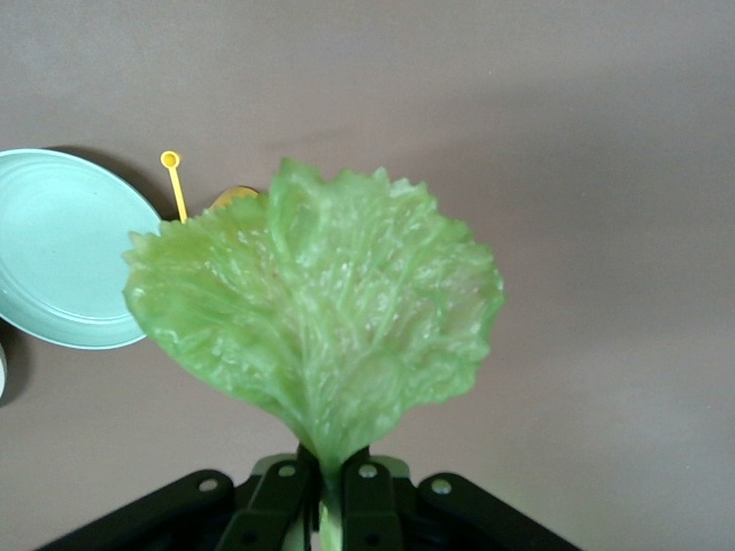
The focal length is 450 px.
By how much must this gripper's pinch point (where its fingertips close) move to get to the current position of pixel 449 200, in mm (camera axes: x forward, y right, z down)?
(251, 85, -132)

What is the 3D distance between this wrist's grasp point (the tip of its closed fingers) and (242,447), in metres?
0.44

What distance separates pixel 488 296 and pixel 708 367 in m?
0.54

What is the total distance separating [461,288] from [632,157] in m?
0.37

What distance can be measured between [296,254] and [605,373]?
509 mm

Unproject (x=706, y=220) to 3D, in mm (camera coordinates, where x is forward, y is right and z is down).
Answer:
(434, 332, -56)

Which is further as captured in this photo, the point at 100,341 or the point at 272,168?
the point at 100,341

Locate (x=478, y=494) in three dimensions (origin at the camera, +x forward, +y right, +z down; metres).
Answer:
(0.107, 0.026, 0.053)

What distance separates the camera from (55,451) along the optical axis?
54.5cm

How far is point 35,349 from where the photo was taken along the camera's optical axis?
475 millimetres

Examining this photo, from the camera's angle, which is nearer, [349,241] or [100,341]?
[349,241]

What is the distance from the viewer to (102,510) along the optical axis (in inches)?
23.49

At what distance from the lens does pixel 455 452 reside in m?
0.57

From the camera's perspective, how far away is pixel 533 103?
379 mm

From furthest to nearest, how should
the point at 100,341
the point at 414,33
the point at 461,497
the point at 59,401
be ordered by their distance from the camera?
the point at 59,401, the point at 100,341, the point at 414,33, the point at 461,497

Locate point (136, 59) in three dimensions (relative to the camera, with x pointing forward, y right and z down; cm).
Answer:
(35.2, -18.7, -17.5)

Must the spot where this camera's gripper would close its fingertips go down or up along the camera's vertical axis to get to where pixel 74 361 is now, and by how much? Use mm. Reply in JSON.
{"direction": "down", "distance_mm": 32}

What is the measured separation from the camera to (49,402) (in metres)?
0.51

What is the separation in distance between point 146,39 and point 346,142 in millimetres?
175

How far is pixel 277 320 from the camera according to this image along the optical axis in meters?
0.12

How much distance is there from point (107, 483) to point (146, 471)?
60 mm

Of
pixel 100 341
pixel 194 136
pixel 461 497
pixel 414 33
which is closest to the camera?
pixel 461 497

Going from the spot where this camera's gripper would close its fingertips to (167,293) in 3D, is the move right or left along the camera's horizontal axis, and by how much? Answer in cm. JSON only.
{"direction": "left", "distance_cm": 4.2}

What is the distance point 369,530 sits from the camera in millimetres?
89

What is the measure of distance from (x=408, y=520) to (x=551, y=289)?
40.2 cm

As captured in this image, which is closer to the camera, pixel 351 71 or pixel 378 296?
pixel 378 296

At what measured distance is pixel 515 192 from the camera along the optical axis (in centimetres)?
41.4
